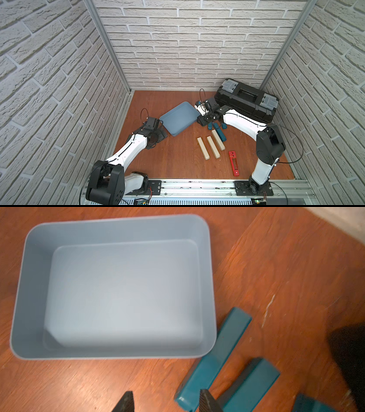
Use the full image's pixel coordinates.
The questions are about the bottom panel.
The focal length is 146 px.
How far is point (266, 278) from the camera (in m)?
0.23
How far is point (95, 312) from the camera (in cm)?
22.8
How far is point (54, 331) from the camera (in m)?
0.23
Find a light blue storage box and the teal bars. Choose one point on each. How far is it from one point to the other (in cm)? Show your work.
Light blue storage box: pixel (34, 278), depth ≈ 21.9 cm
Teal bars: pixel (214, 356), depth ≈ 18.3 cm
Offset across the image ≈ 27.9 cm
Depth offset = 21.9 - 18.3 = 3.6 cm
Distance = sqrt(offset across the image^2 + depth offset^2) = sqrt(27.9^2 + 3.6^2) = 28.1 cm
